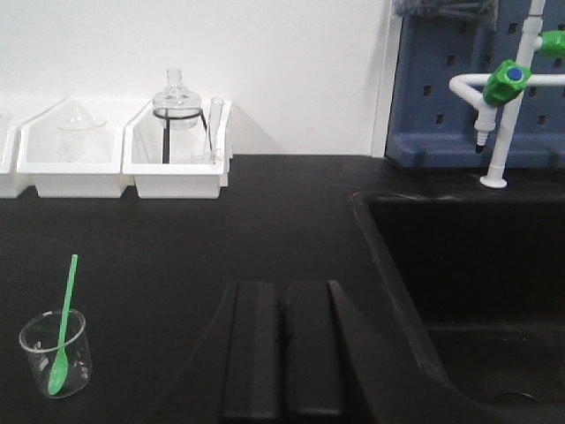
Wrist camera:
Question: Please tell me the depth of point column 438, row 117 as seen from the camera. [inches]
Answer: 34.2

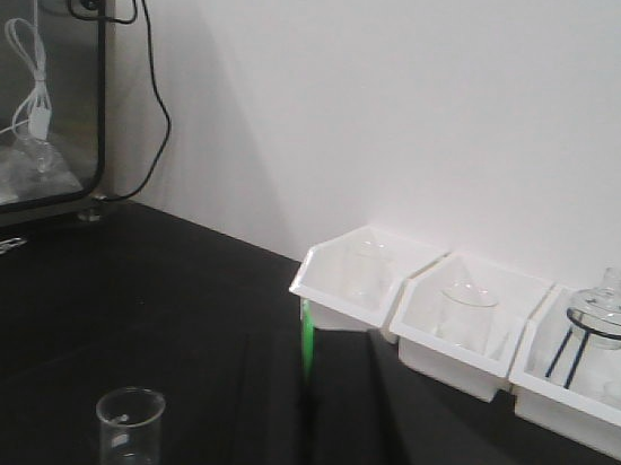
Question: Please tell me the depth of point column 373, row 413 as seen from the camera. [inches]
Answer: 3.8

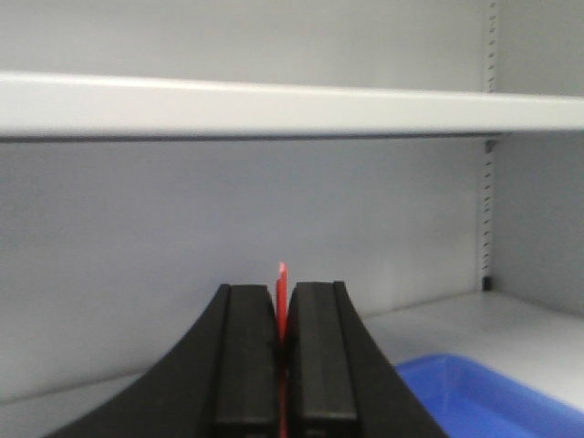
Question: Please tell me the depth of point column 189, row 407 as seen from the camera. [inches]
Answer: 2.6

